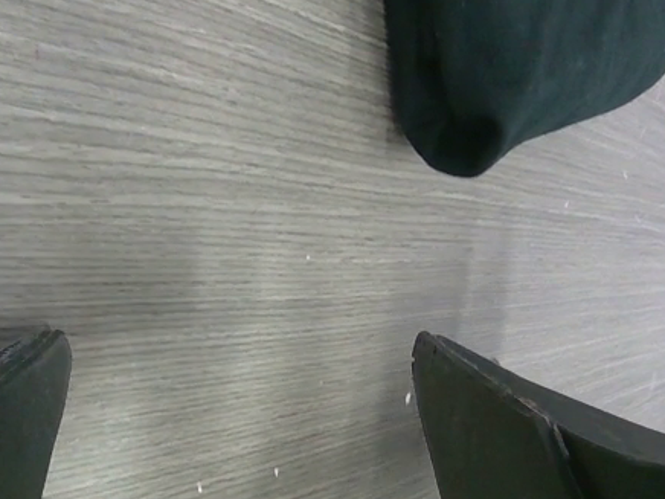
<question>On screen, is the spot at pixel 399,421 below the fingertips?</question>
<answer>Yes.</answer>
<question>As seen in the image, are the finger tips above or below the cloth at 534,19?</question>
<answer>In the image, the finger tips are below the cloth at 534,19.</answer>
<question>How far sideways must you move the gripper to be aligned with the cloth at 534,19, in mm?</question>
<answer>Close to 96 mm to the right.</answer>
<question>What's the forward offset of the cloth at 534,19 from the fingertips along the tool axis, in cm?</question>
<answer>About 10.6 cm, forward only.</answer>
